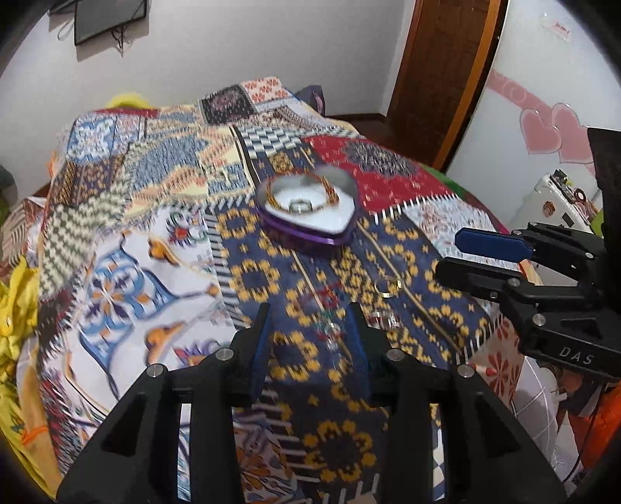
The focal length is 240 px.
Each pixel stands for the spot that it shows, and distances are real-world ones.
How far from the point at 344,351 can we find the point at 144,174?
0.332 meters

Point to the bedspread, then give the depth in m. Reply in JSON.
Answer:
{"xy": [155, 248], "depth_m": 0.176}

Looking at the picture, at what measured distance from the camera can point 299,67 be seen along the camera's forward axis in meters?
1.239

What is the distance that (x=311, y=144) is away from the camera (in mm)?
324

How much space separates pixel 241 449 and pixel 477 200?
40.4 cm

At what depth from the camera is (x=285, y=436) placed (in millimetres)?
103

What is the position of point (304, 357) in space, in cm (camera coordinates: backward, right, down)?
(-14.6, -0.5, 7.1)

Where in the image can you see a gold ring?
(392, 287)

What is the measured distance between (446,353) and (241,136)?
1.220ft

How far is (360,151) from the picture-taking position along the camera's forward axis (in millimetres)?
321

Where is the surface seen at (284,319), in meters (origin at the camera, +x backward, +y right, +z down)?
(-0.170, -0.020, 0.051)

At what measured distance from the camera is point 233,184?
0.270 m

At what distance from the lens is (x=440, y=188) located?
0.957ft

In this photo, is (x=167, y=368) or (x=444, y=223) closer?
(x=167, y=368)

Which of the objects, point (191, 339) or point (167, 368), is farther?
point (191, 339)

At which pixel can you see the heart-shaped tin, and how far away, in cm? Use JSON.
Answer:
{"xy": [307, 217], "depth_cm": 20.9}

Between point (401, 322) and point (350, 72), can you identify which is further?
point (350, 72)

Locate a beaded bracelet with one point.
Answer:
[307,186]

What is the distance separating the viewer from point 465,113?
0.803 m

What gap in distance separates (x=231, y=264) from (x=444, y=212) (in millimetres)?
232

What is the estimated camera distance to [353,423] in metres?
0.111
